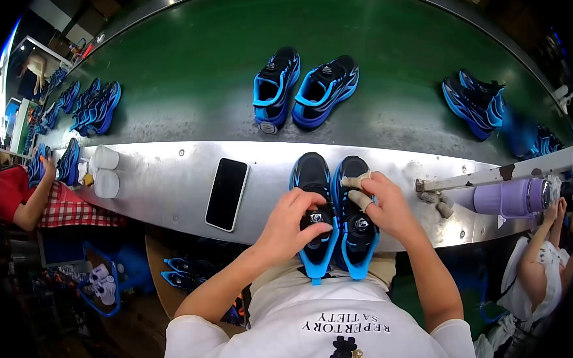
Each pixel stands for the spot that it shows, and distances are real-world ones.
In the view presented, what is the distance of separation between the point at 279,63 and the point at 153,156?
43.1 cm

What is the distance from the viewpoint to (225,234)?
1.437 ft

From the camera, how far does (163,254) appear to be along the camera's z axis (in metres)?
0.70

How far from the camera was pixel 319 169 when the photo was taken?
0.38m

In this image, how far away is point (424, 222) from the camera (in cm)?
39.7

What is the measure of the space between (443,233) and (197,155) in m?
0.67

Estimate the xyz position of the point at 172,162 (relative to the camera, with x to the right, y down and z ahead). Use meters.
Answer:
(-0.307, -0.042, 0.476)

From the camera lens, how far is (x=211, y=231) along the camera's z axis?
441 millimetres

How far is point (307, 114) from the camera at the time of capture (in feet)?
1.35

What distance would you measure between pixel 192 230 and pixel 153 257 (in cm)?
42.9

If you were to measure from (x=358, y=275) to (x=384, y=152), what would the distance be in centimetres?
69.3

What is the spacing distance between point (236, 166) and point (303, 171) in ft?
0.50

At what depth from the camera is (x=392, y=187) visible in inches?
10.59

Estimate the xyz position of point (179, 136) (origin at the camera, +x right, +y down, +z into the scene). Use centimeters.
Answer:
(-30.4, -11.9, 50.6)

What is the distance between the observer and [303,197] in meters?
0.29

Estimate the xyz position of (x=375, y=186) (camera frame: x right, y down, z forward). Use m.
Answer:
(0.137, 0.012, 0.287)

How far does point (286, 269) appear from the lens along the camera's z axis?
0.43 meters

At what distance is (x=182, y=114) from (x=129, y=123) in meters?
0.27
